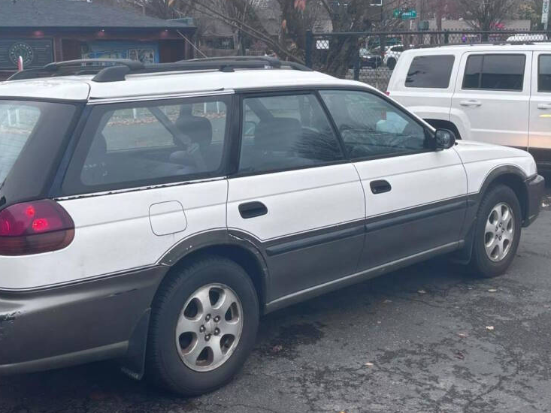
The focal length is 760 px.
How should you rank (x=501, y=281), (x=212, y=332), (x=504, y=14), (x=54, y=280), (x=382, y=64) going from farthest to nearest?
1. (x=504, y=14)
2. (x=382, y=64)
3. (x=501, y=281)
4. (x=212, y=332)
5. (x=54, y=280)

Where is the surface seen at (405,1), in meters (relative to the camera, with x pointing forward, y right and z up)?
(11.76, 1.96, 3.11)

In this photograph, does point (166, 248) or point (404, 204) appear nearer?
point (166, 248)

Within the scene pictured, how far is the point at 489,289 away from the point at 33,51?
30.3m

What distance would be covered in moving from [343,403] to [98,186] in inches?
68.9

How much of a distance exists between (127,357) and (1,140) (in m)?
1.28

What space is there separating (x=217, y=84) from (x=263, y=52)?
31.7 ft

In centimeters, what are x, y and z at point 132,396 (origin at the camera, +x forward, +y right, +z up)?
(418, -79, -105)

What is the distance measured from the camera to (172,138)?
417 centimetres

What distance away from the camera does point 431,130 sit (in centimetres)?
569

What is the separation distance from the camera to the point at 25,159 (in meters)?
3.55

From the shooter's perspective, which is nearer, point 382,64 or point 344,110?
point 344,110

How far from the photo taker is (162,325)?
3.85 m

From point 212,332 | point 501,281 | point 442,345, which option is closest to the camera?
point 212,332

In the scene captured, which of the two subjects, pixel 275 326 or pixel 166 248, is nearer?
pixel 166 248

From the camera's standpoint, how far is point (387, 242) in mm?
5199

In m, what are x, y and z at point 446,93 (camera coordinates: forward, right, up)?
(10.35, 2.25, 1.50)

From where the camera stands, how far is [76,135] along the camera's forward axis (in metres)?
3.65

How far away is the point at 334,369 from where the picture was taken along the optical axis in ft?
15.0

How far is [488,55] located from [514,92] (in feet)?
1.95

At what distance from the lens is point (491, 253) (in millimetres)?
6346

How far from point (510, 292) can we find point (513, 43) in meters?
5.28

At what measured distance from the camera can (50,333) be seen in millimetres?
3449
